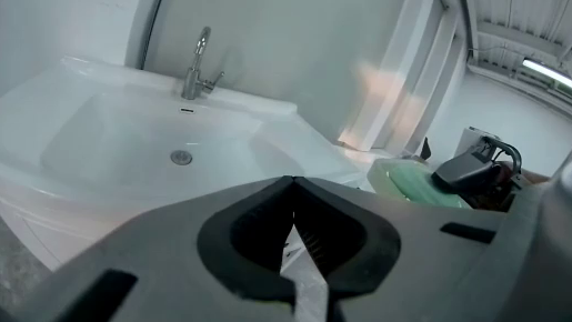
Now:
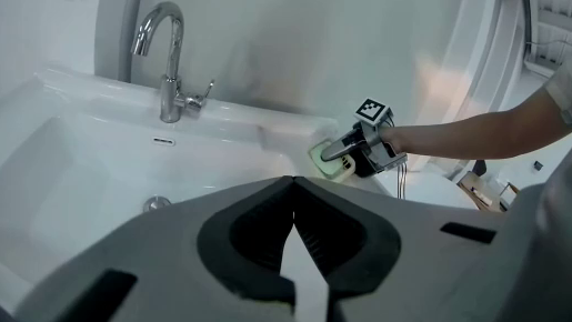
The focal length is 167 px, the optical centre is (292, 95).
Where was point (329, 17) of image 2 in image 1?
[292, 33]
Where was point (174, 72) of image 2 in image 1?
[198, 66]
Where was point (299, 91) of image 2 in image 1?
[271, 84]
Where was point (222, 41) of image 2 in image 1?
[219, 47]
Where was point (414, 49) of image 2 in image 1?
[356, 55]
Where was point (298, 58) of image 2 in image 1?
[270, 60]
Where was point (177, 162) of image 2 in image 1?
[195, 125]
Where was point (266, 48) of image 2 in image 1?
[249, 53]
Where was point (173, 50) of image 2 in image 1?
[201, 52]
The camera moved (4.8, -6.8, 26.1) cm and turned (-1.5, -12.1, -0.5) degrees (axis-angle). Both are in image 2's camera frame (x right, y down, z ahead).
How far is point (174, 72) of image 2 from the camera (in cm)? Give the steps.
In image 1: (198, 66)
Lens distortion: too large to triangulate
Depth ≈ 31.0 cm
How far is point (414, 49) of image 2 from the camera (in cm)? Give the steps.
In image 1: (356, 55)
Lens distortion: too large to triangulate
Depth ≈ 74.5 cm
